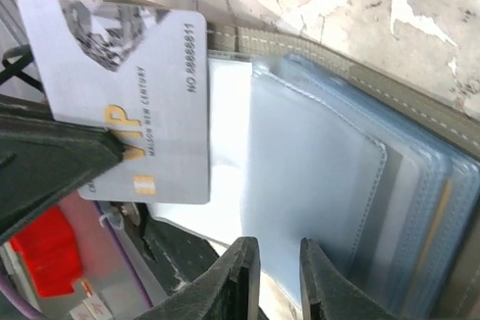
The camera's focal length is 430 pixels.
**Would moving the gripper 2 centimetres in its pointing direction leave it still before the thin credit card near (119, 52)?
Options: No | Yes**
Yes

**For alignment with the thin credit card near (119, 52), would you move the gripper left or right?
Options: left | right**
left

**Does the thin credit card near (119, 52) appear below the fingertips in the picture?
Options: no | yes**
no

